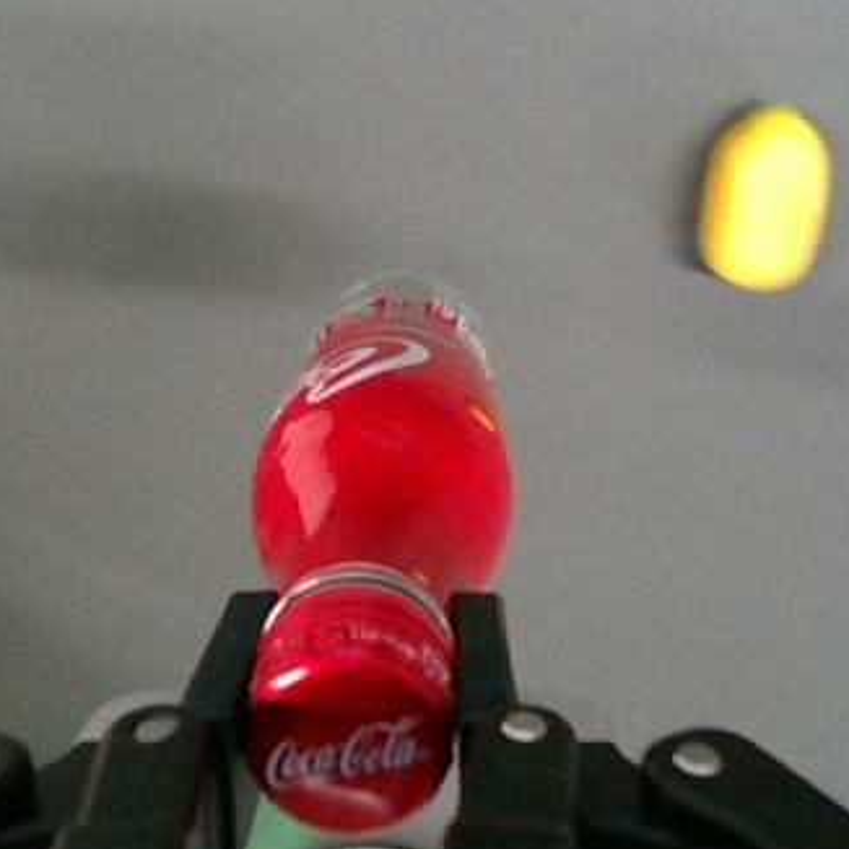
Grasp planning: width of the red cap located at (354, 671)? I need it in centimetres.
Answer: It measures about 2.4 cm.
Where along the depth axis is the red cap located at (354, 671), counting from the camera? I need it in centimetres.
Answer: It's roughly 11.8 cm from the lens.
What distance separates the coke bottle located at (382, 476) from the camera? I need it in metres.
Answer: I'd say 0.167 m.
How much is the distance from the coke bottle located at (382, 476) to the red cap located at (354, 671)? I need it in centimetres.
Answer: Just about 5.2 cm.
